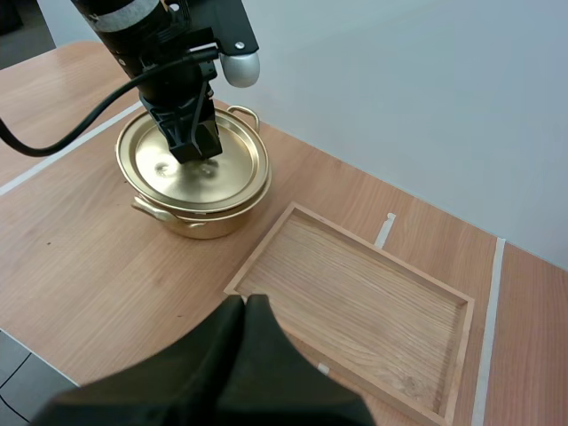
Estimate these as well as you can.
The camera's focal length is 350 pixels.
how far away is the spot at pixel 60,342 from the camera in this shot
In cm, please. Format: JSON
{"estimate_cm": 33.7}
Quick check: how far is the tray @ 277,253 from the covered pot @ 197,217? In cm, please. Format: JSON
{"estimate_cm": 11.4}
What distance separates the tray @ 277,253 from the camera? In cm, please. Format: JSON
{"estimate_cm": 43.1}
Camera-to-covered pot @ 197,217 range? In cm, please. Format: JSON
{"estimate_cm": 36.8}
